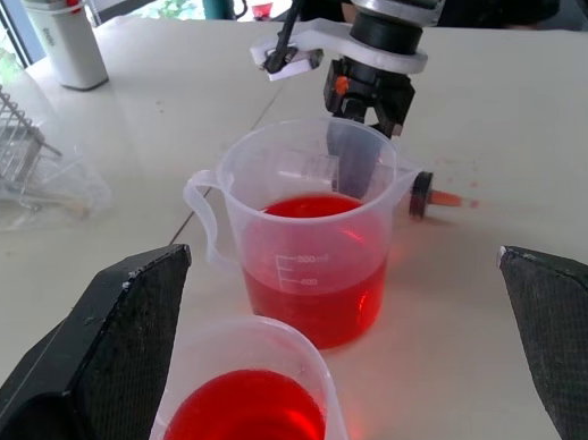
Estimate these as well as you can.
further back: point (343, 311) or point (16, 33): point (16, 33)
